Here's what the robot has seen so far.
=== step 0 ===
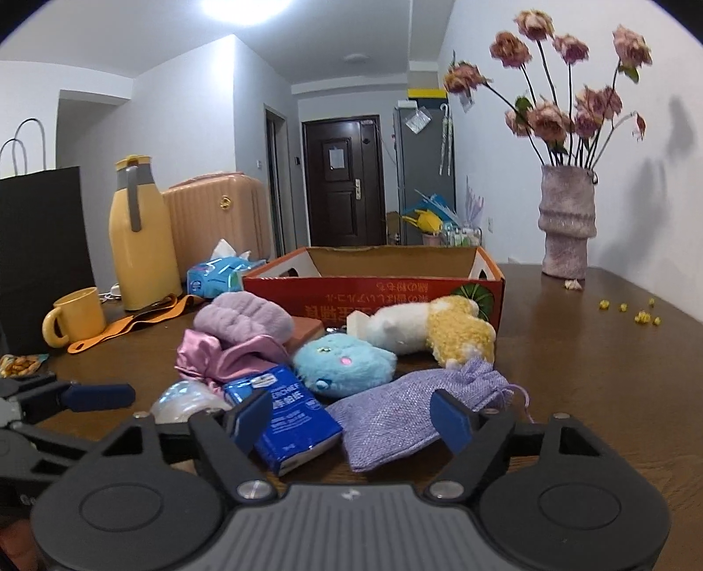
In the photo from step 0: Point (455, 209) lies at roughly 9.4 ft from the camera.
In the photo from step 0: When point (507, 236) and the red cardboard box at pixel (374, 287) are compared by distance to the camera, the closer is the red cardboard box at pixel (374, 287).
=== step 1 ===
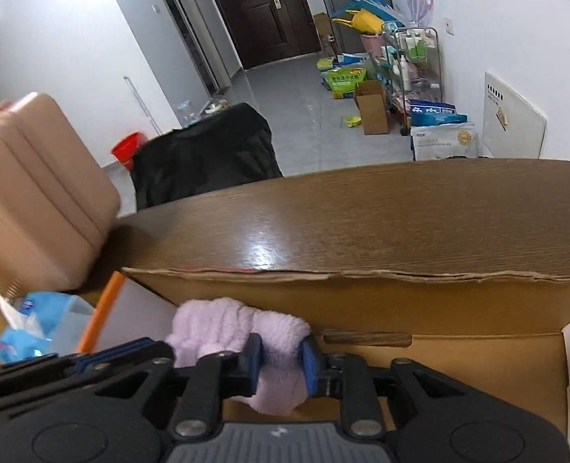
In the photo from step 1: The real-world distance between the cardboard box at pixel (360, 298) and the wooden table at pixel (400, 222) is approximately 0.4 ft.
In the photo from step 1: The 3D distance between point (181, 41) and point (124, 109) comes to 3.1 ft.
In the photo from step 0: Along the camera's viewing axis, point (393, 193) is 14.8 ft out.
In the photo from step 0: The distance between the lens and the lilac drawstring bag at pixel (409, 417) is 0.6 ft.
